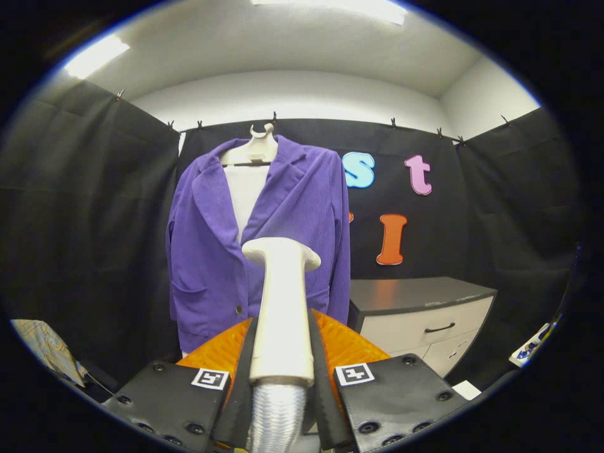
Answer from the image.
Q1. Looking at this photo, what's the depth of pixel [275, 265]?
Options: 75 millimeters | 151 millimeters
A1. 151 millimeters

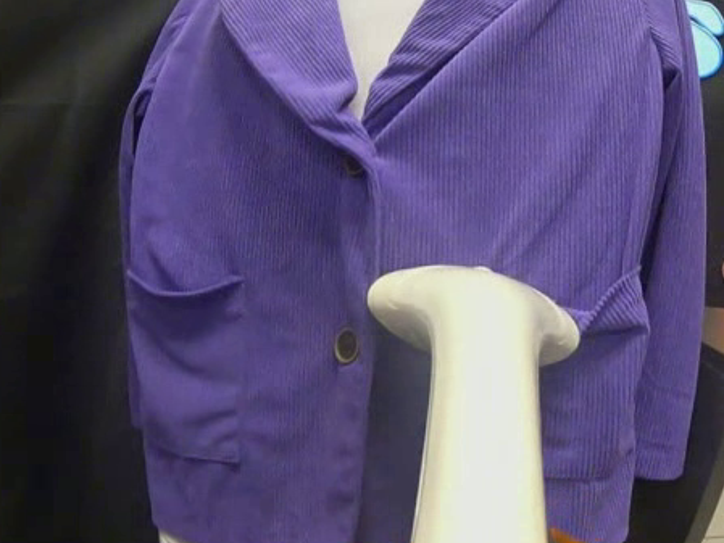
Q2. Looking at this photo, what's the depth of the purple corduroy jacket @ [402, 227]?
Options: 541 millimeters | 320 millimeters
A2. 320 millimeters

